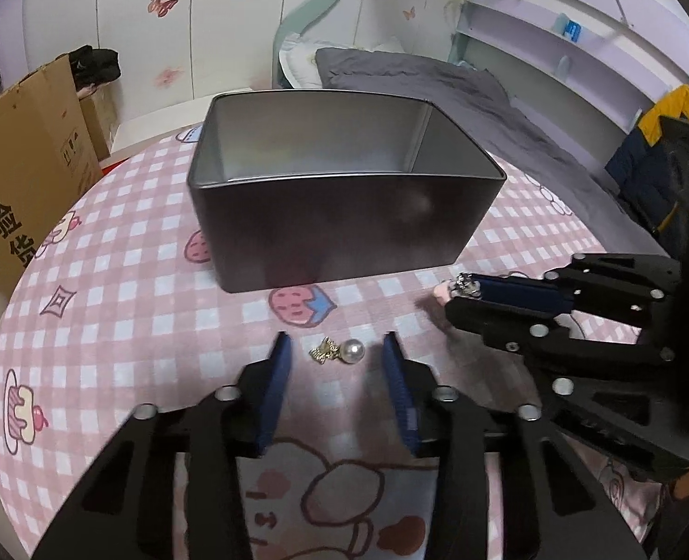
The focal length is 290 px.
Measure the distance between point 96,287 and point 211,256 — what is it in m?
0.09

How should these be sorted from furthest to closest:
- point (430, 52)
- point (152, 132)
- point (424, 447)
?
point (430, 52)
point (152, 132)
point (424, 447)

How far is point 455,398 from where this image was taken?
0.08 meters

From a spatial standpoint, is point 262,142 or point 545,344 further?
point 262,142

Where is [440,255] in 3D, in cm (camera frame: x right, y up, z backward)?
(5.5, 1.4, -15.8)

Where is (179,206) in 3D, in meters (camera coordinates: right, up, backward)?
(-0.110, 0.048, -0.166)

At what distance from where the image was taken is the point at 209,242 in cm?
10.8

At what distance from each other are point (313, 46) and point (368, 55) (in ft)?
0.84

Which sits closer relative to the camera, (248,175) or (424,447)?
(424,447)

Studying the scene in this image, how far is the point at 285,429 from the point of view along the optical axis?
10.7cm

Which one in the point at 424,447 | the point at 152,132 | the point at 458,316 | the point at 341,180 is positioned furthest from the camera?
the point at 152,132

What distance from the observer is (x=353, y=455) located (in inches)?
4.10

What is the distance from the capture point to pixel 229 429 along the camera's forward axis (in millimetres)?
68

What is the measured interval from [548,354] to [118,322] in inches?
7.60

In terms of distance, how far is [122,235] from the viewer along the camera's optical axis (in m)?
0.14

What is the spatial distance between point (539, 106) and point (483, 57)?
1.620 feet

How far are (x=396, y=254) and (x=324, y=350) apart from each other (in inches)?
2.36

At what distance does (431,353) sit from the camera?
0.14m

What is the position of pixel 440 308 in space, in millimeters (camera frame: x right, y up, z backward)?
(52, -16, -151)

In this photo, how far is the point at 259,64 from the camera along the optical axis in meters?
0.99

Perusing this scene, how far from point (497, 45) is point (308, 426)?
1.89 meters

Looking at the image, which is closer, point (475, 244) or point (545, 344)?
point (545, 344)

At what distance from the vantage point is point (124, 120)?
822mm
